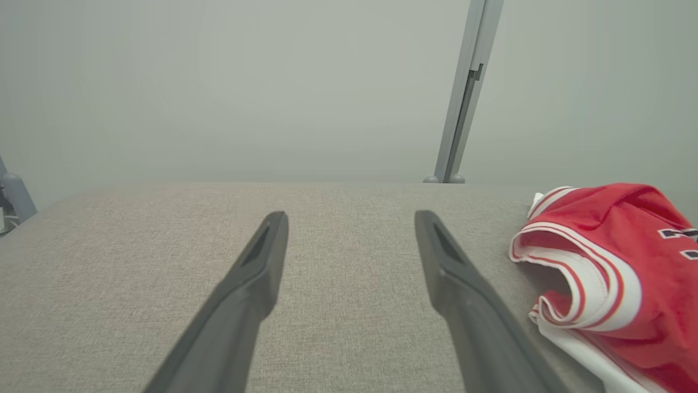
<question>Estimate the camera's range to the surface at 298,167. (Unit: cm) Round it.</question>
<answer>Estimated at 75 centimetres.</answer>
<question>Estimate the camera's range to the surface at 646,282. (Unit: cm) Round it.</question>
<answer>Estimated at 19 centimetres.</answer>
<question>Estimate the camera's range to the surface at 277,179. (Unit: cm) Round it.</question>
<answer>Estimated at 76 centimetres.</answer>
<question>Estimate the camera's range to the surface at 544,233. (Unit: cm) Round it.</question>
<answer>Estimated at 27 centimetres.</answer>
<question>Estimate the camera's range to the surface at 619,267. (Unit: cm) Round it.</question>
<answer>Estimated at 21 centimetres.</answer>
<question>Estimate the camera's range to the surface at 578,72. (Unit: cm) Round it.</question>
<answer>Estimated at 69 centimetres.</answer>
